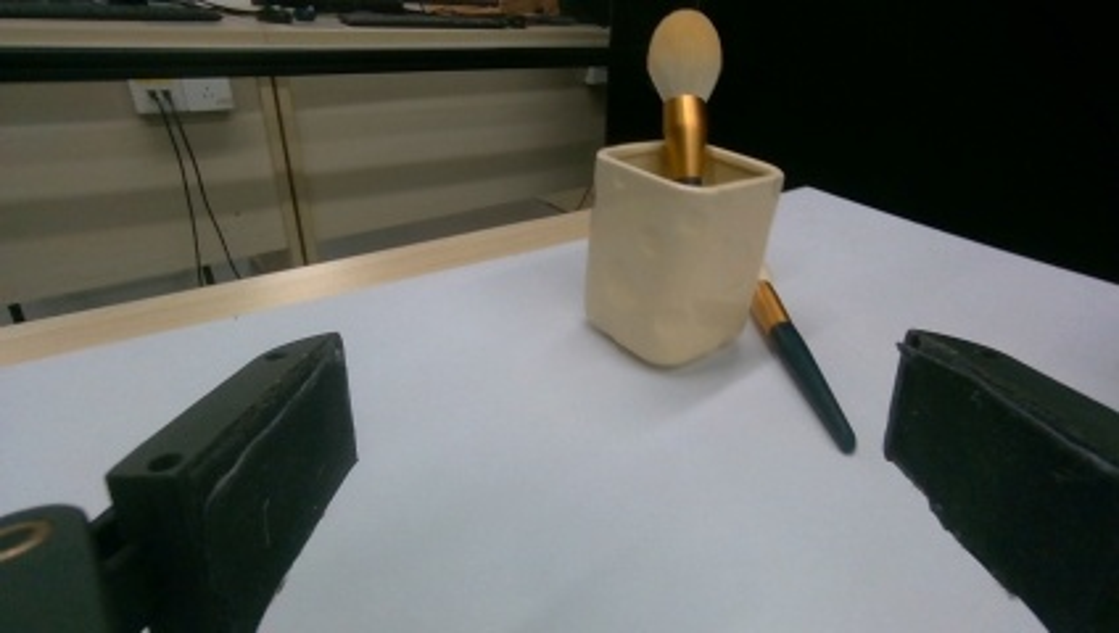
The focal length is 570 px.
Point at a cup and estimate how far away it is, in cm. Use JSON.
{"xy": [676, 233], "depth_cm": 28.1}
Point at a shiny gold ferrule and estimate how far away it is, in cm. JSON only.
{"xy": [684, 109], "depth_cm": 32.7}
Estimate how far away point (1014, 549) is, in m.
0.071
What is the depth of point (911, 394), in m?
0.087
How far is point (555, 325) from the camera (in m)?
0.362
